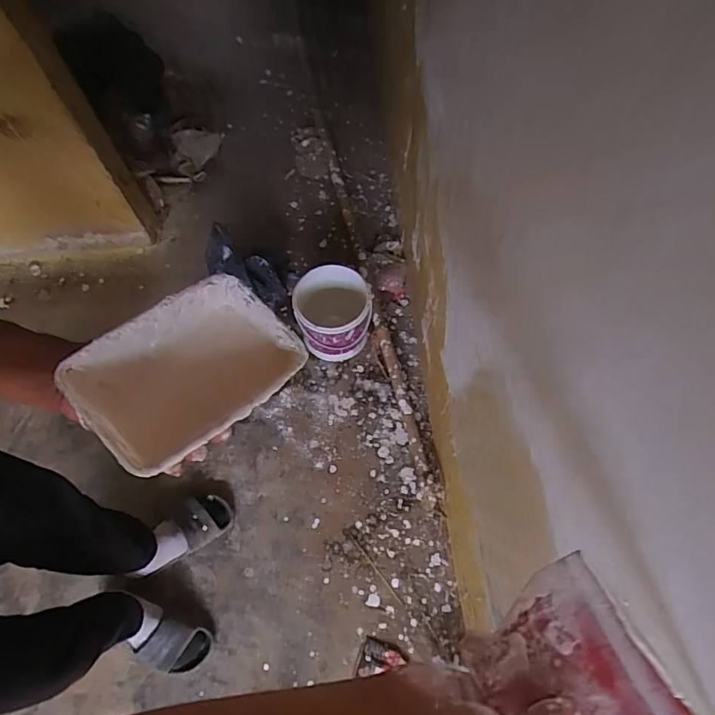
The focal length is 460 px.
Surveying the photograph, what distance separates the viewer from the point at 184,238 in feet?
4.395

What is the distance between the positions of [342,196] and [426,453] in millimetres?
774

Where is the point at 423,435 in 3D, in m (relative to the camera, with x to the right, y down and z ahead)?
(0.159, 0.190, 1.130)

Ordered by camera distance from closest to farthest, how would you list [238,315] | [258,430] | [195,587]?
[238,315] < [195,587] < [258,430]

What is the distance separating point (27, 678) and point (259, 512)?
0.554 meters

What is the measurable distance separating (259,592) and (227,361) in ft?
2.492

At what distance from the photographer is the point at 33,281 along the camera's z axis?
1293 millimetres

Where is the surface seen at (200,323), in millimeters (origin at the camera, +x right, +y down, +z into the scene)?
(-150, -33, 434)

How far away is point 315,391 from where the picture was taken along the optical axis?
1.174m

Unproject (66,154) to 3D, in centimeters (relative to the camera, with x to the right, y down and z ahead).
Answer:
(-65.9, -45.9, 101.8)

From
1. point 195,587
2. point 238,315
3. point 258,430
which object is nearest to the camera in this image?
point 238,315

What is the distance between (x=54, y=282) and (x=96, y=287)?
0.114 m

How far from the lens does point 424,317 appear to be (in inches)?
42.61

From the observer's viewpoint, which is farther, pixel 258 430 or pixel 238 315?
pixel 258 430

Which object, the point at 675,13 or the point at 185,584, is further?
the point at 185,584

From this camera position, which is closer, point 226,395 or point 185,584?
point 226,395

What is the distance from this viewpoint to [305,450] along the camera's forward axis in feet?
3.648

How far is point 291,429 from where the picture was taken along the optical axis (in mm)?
1135

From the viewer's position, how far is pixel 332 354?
1.167 meters

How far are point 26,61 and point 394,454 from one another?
1086 millimetres

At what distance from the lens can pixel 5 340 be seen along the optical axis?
1.244 ft

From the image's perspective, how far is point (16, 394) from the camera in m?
0.378

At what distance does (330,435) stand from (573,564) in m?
0.832
